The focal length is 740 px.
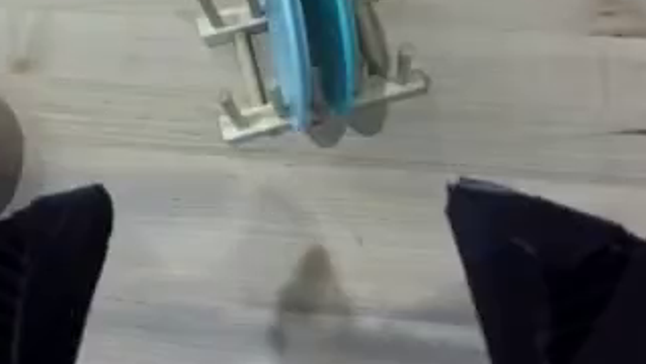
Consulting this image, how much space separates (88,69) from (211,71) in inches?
3.28

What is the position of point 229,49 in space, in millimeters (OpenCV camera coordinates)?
(-60, -86, 473)

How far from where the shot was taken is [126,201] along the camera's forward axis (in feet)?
1.513

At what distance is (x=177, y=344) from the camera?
1.460 ft

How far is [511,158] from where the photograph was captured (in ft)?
1.477

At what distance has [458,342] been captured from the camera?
0.435 metres

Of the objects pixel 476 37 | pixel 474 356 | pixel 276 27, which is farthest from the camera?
pixel 476 37

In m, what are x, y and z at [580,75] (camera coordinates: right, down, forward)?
(0.154, -0.065, 0.455)

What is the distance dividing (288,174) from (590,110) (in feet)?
0.605

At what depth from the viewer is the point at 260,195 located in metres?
0.456

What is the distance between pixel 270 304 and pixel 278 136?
10.3 cm

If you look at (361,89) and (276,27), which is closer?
(276,27)

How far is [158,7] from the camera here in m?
0.481

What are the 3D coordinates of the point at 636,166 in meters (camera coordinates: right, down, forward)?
(0.182, -0.009, 0.445)

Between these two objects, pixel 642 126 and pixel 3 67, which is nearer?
pixel 642 126

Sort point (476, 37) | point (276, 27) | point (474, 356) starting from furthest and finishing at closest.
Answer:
point (476, 37), point (474, 356), point (276, 27)

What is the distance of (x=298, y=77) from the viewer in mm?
362

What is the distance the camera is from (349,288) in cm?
44.4

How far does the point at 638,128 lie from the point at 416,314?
171 mm

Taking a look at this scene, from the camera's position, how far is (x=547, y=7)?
1.521ft

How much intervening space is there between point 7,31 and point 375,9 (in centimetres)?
24.8

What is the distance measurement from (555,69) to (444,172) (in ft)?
0.305

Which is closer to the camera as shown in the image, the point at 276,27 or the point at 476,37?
the point at 276,27
